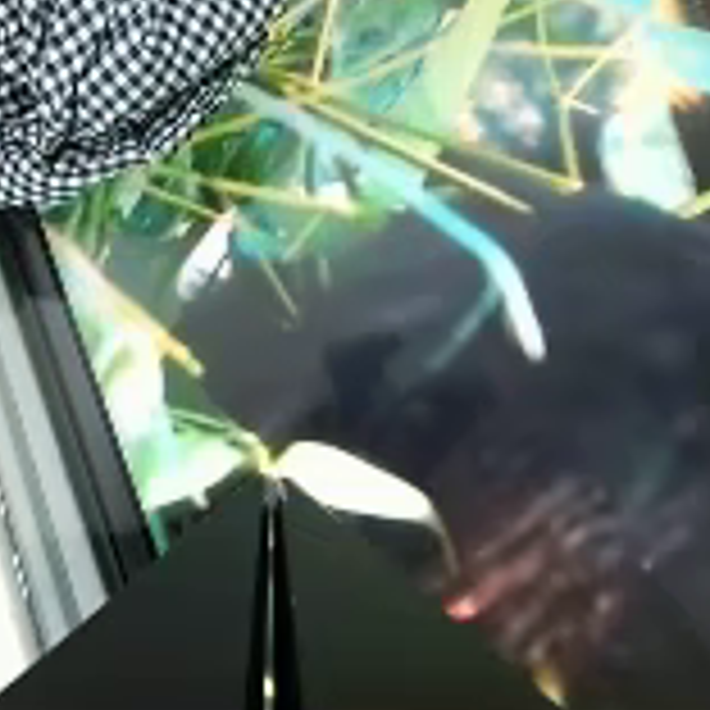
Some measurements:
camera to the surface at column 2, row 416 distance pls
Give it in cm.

57.0 cm

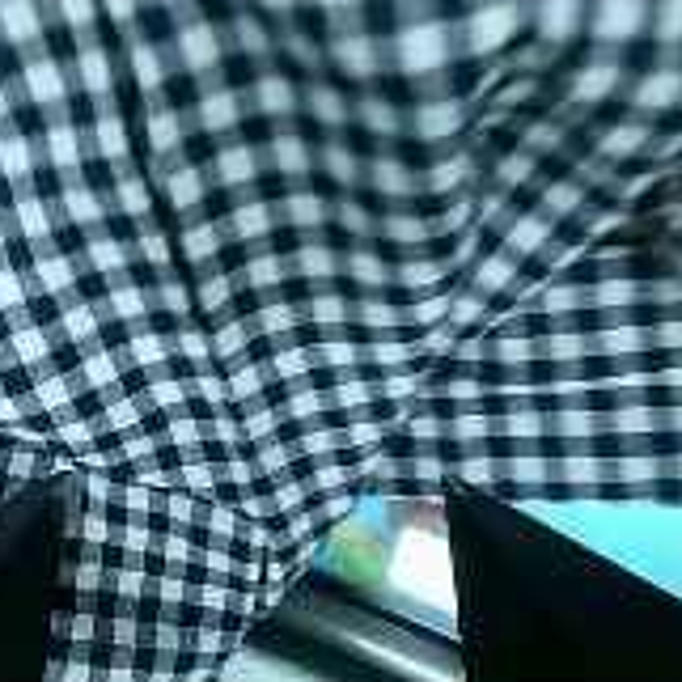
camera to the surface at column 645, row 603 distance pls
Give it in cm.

12.5 cm

